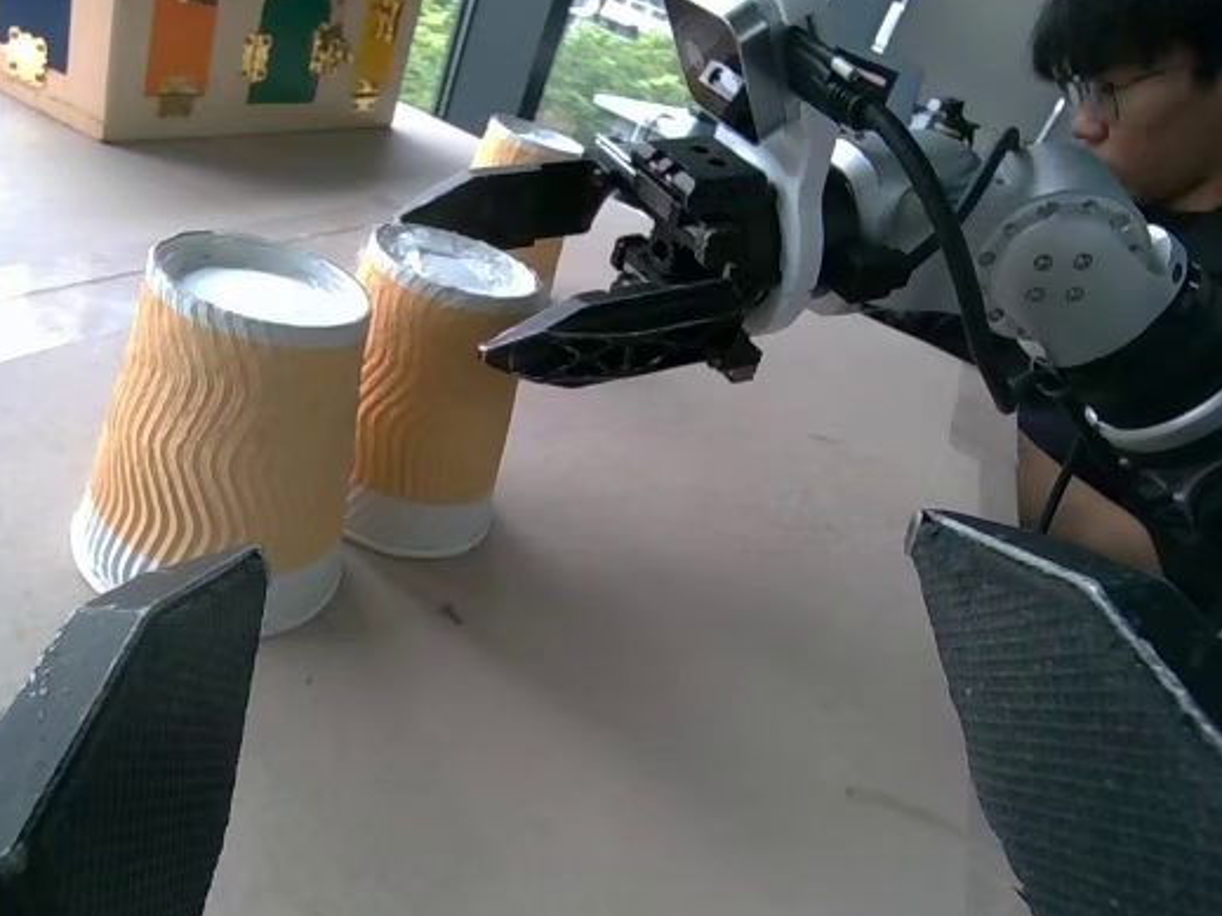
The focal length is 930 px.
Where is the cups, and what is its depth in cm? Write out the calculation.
Location: (227, 434)
Edge pixels: (111, 396), (352, 460)
Size in the image = √((352 - 111)² + (460 - 396)²) = 249 px
Actual size ≈ 6.0 cm
Distance = focal length × actual size / size in the image = 930 × 6.0 / 249 = 22.4 cm
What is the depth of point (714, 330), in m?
0.285
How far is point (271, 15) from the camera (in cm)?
54.8
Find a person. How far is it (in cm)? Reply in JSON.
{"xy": [1166, 69], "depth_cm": 82.9}
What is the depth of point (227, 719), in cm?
8.8
